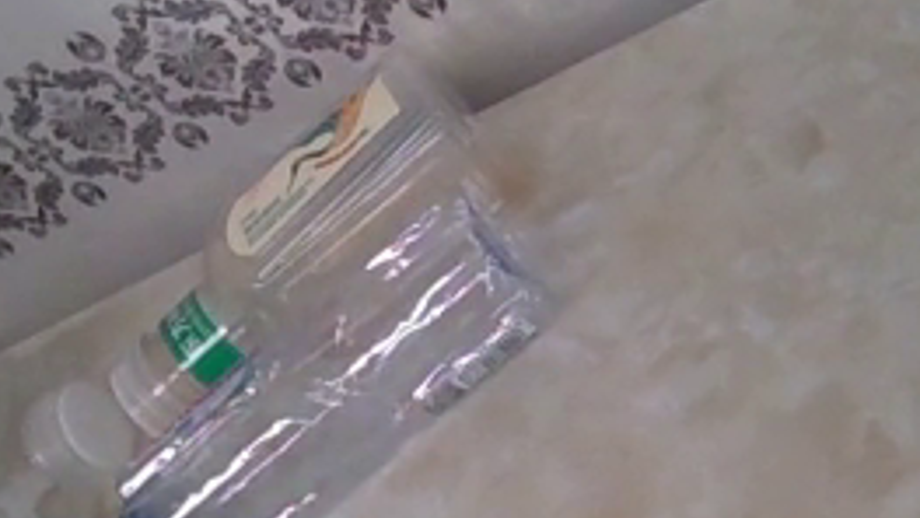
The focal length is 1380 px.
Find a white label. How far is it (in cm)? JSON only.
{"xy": [313, 162], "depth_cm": 47.0}
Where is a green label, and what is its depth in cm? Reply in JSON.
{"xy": [197, 337], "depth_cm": 48.8}
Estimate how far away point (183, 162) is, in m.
0.574
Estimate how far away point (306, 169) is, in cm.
47.0
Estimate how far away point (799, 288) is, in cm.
40.6
